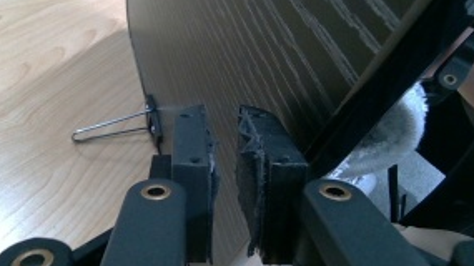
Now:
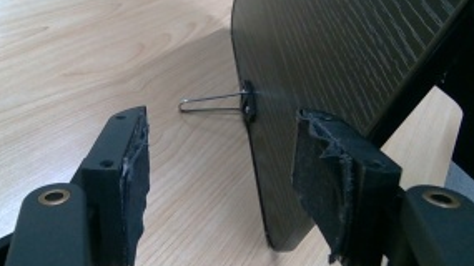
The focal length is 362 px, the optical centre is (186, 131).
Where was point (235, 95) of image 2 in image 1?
[140, 114]
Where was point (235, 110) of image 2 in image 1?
[142, 130]
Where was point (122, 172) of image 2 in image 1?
on the gripper
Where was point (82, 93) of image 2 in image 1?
out of view
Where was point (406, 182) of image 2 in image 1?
hidden
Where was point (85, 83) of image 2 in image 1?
out of view
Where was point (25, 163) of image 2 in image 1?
out of view
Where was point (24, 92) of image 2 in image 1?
out of view
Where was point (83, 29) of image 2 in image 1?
out of view
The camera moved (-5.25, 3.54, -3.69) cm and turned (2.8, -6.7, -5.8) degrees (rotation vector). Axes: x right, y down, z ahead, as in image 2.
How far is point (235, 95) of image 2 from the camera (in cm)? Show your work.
Match in image 1: (140, 114)
Lens distortion: small
Corrected for the turn = (140, 114) rotated by (-2.8, 6.7, 5.8) degrees = (184, 129)
Parallax in x = 184 - 235 = -51 px
Pixels from centre = 184 - 186 = -2 px
Depth = (focal length × move right - pixels from centre × move ahead) / parallax = (362 × (-5.25) - (-2) × (-3.69)) / (-51) = (-1900.5 - 7.38) / (-51) = -1907.88 / (-51) = 37.4 cm
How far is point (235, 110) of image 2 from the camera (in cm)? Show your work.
Match in image 1: (142, 130)
Lens distortion: small
Corrected for the turn = (142, 130) rotated by (-2.8, 6.7, 5.8) degrees = (184, 145)
Parallax in x = 184 - 235 = -51 px
Pixels from centre = 184 - 186 = -2 px
Depth = (focal length × move right - pixels from centre × move ahead) / parallax = (362 × (-5.25) - (-2) × (-3.69)) / (-51) = (-1900.5 - 7.38) / (-51) = -1907.88 / (-51) = 37.4 cm
